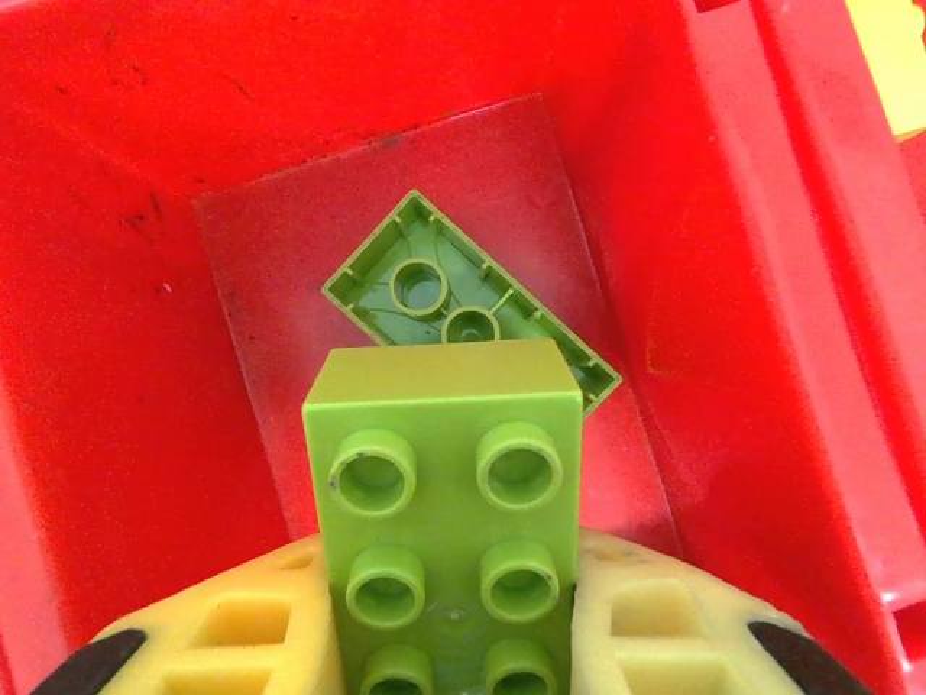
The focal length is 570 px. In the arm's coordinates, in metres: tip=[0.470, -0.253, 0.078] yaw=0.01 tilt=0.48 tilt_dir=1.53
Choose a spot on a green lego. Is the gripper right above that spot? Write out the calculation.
Green lego: pixel (444, 448)
Going straight down, the gripper lands at: (463, 559)
Gap right in the picture ≈ -0.003 m
Gap up in the picture ≈ 0.023 m
Picture right, in the arm's axes = (cos(yaw), sin(yaw)) = (cos(0.01), sin(0.01)) = (1.000, 0.010)
Picture up, in the arm's axes = (-sin(yaw), cos(yaw)) = (-0.010, 1.000)
Move = gap right * picture right + gap up * picture up = -0.003 * (1.000, 0.010) + 0.023 * (-0.010, 1.000) = (-0.003, 0.023) m
Target = tip + move = (0.470, -0.253) + (-0.003, 0.023) = (0.467, -0.230) m
Distance to move = sqrt((-0.003)^2 + 0.023^2) = 0.023 m
Lined up (within 0.02 m)? 0.023 >= 0.02, so no
